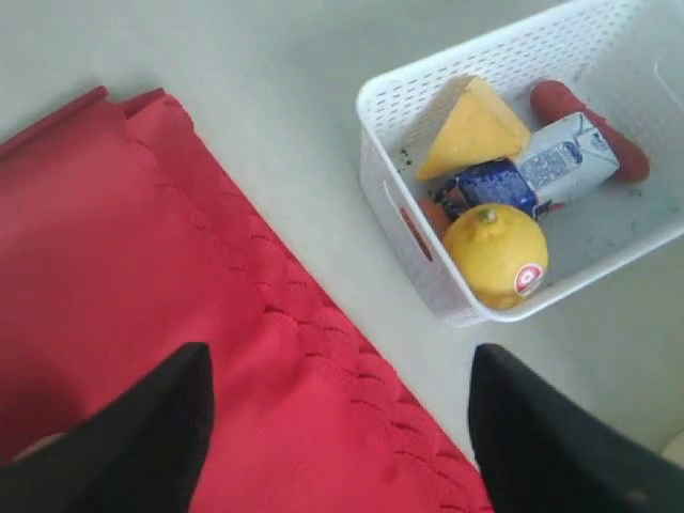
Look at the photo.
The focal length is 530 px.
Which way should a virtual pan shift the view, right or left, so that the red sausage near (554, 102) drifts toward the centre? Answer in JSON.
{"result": "right"}
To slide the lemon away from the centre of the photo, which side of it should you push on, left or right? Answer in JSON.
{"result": "left"}
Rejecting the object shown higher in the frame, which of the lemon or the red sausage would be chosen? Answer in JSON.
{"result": "the lemon"}
